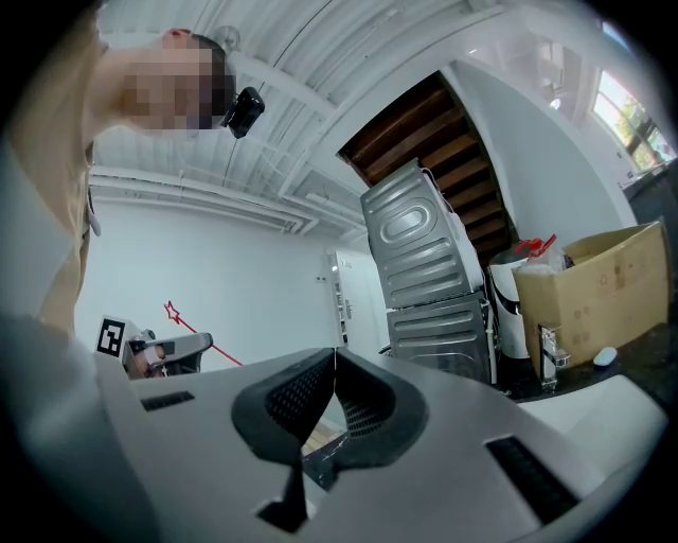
Input: Between pixel (277, 196) and pixel (293, 178), which is nearer the lens?
Output: pixel (293, 178)
Input: Between pixel (269, 206) and pixel (439, 277), which is nearer the lens?
Output: pixel (439, 277)
Input: How far from pixel (293, 178) is pixel (269, 206)? Measure in feet.
Output: 1.7
Input: Does pixel (254, 180) lie beyond 3 feet of the camera?
Output: yes
